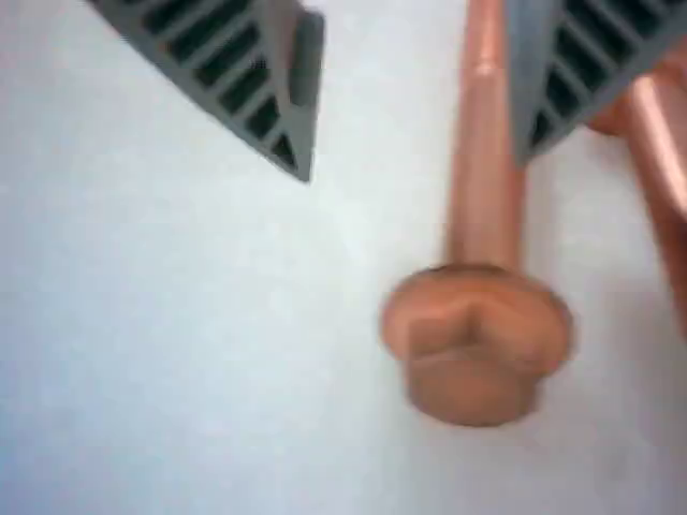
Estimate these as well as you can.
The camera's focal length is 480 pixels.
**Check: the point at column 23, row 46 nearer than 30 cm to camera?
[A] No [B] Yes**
[B] Yes

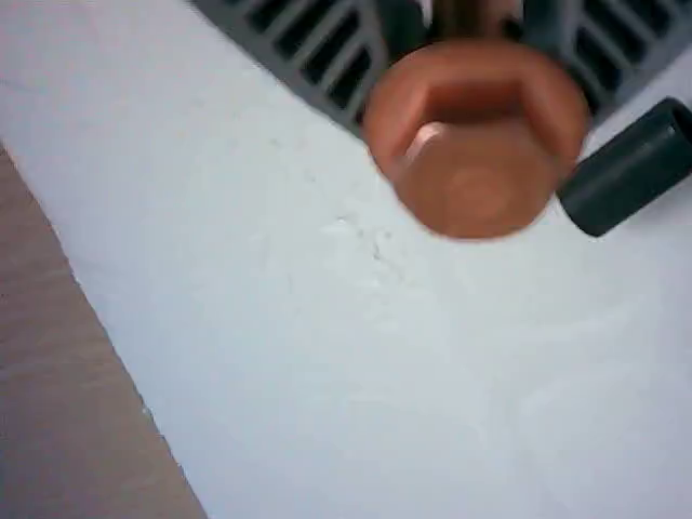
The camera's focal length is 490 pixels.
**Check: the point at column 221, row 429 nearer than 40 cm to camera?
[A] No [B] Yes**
[B] Yes

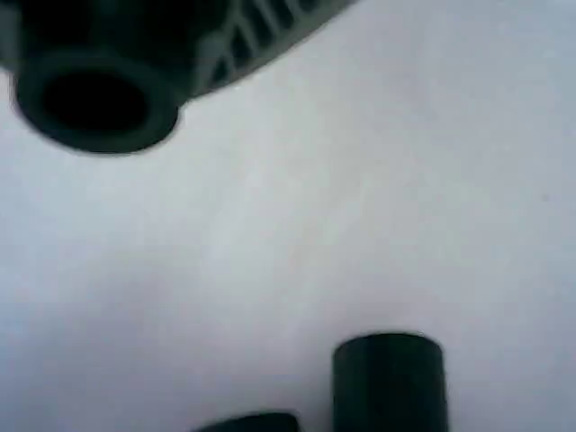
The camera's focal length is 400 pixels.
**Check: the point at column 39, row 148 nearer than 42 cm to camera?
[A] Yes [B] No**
[A] Yes

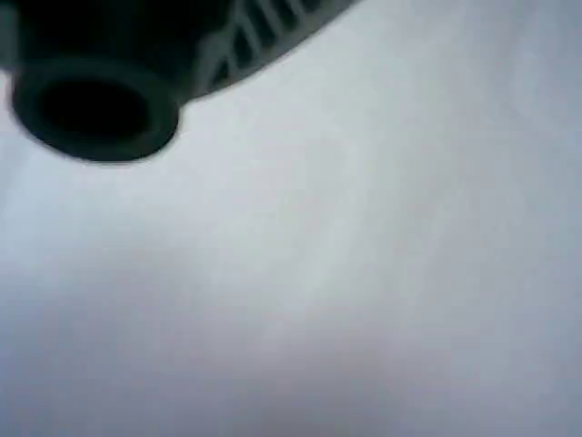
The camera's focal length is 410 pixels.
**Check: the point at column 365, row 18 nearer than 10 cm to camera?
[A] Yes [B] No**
[B] No

